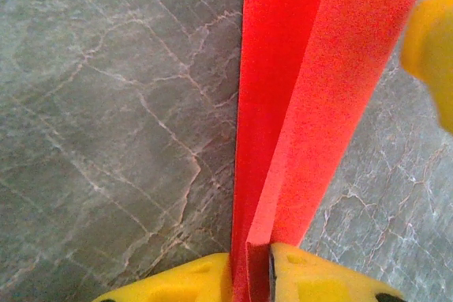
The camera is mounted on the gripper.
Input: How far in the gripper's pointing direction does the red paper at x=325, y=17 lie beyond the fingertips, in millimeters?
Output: Close to 35 mm.
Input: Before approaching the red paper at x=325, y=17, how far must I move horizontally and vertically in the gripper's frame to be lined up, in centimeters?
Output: You'd move 2.2 cm right and 6.6 cm up.
